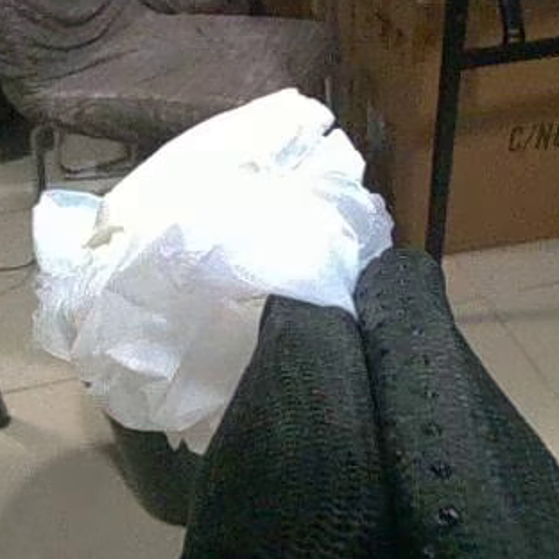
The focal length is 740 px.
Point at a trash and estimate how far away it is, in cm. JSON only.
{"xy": [251, 208], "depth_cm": 10.2}
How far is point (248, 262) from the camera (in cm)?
9.3
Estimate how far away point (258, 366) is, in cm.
7.4
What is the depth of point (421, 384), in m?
0.07
